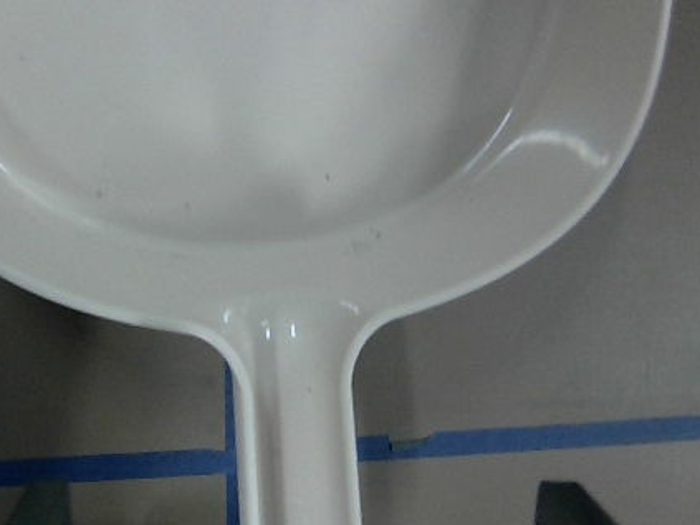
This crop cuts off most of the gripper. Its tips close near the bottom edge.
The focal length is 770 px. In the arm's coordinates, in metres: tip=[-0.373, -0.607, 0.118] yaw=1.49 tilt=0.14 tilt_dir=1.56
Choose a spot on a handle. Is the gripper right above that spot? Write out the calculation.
Handle: at (300, 496)
Spot straight below the gripper: (275, 441)
Error right in the picture ≈ 0.006 m
Error up in the picture ≈ -0.016 m
Picture right, in the arm's axes = (cos(yaw), sin(yaw)) = (cos(1.49), sin(1.49)) = (0.081, 0.997)
Picture up, in the arm's axes = (-sin(yaw), cos(yaw)) = (-0.997, 0.081)
Move = error right · picture right + error up · picture up = 0.006 · (0.081, 0.997) + (-0.016) · (-0.997, 0.081) = (0.016, 0.005) m
New position = tip + move = (-0.373, -0.607) + (0.016, 0.005) = (-0.357, -0.602) m
Distance to move = √(0.016² + 0.005²) = 0.017 m
Lined up (within 0.02 m)? 0.017 < 0.02, so yes
